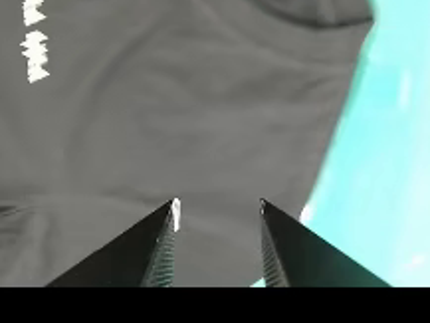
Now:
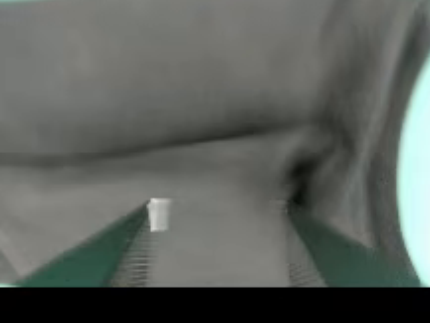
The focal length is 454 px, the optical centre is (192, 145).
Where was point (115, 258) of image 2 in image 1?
on the gripper
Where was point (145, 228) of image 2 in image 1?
on the gripper
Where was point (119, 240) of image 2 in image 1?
on the gripper
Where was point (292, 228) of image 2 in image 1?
on the gripper
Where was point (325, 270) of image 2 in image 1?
on the gripper
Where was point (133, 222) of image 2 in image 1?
on the gripper
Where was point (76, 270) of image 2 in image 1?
on the gripper
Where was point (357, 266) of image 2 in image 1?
on the gripper
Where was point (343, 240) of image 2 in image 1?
on the gripper
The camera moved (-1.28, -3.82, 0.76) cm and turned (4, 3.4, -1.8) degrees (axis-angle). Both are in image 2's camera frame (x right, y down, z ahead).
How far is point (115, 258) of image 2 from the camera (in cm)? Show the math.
In image 1: it moves with the camera, so can't triangulate
Estimated depth ≈ 11.9 cm
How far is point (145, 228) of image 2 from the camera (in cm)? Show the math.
In image 1: it moves with the camera, so can't triangulate
Estimated depth ≈ 14.8 cm
